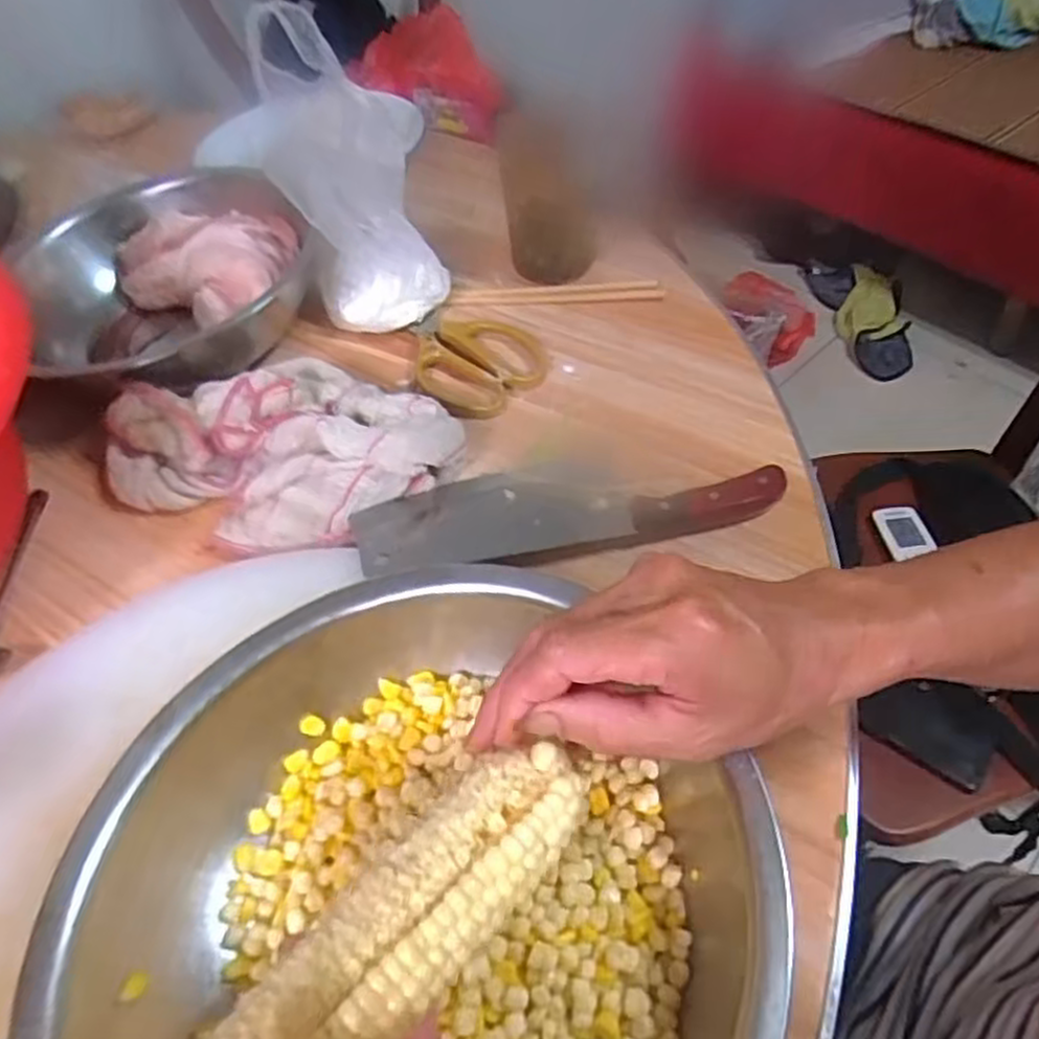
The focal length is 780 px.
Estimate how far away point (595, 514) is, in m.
0.51
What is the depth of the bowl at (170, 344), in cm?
66.4
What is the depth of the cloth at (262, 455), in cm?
54.8
